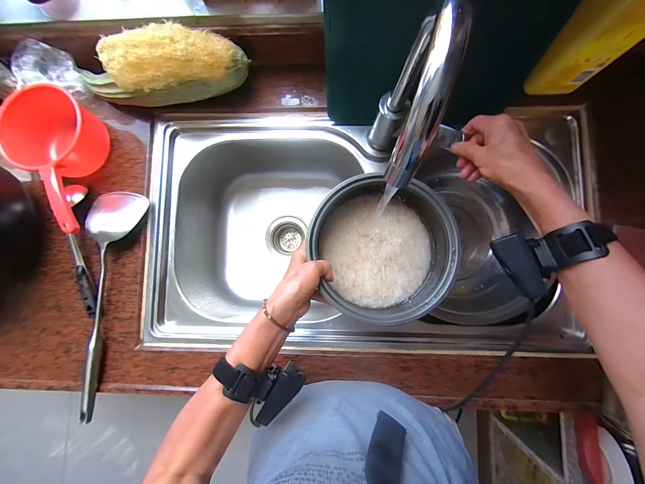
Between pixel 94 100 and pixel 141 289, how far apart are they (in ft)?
1.232

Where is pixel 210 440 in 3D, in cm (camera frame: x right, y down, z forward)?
(-11.5, 20.3, 27.8)

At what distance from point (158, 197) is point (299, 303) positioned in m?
0.364

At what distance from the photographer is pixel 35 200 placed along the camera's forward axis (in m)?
0.478

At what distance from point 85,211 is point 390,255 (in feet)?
1.761

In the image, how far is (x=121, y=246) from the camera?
18.51 inches

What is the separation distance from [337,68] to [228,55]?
0.559ft

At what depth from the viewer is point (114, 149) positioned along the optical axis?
1.662 feet

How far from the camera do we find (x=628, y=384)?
221 mm

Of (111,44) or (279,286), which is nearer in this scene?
(279,286)

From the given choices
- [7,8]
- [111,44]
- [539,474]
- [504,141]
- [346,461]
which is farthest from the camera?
[539,474]

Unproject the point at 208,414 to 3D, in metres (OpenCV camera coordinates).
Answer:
(-0.118, 0.179, 0.282)

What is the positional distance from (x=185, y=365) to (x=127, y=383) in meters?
0.111

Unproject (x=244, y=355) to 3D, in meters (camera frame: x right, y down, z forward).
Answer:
(-0.087, 0.126, 0.301)

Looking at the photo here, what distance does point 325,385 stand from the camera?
0.394m

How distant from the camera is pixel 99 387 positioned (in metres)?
0.460

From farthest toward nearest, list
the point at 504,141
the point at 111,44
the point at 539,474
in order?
the point at 539,474, the point at 111,44, the point at 504,141

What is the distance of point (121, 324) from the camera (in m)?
0.479

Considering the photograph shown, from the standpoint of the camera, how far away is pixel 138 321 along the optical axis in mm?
476

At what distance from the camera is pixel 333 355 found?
0.450 metres

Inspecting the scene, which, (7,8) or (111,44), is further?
(7,8)

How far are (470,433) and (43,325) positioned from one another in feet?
4.872

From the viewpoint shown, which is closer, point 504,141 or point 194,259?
point 504,141
